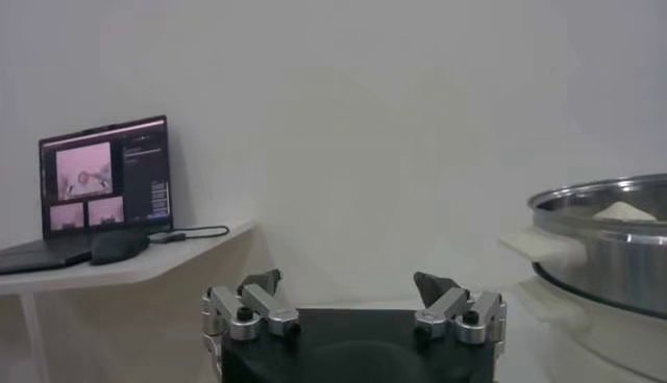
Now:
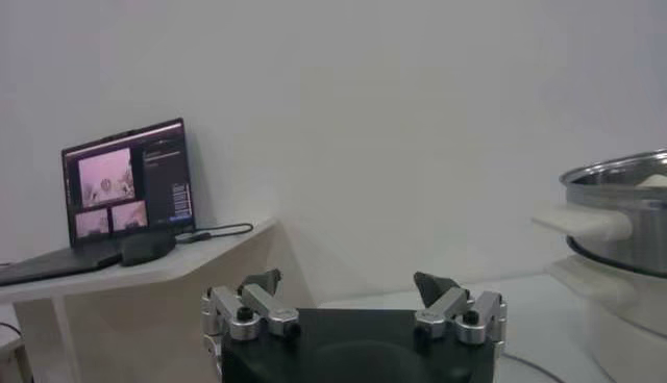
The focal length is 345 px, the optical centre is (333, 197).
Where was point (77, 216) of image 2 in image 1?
[52, 209]
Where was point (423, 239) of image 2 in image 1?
[400, 250]
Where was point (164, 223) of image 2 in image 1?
[141, 220]
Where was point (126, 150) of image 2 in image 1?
[106, 144]
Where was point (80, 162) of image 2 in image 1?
[58, 154]
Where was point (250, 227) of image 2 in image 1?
[226, 230]
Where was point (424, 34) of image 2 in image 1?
[411, 48]
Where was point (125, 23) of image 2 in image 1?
[112, 15]
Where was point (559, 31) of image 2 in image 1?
[541, 54]
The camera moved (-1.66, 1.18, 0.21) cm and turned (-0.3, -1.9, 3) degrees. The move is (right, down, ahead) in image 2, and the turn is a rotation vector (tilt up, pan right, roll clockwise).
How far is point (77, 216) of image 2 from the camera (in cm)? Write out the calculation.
In image 1: (52, 209)
Lens distortion: small
With the camera's turn undone = (52, 209) rotated by (0.3, 1.9, -3) degrees = (72, 221)
Parallax in x = 72 - 77 = -5 px, too small to triangulate
Depth by eye: about 85.4 cm
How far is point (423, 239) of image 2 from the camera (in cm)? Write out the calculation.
In image 1: (400, 250)
Lens distortion: small
With the camera's turn undone = (400, 250) rotated by (0.3, 1.9, -3) degrees = (415, 245)
Parallax in x = 415 - 423 = -8 px, too small to triangulate
Depth by eye: about 73.2 cm
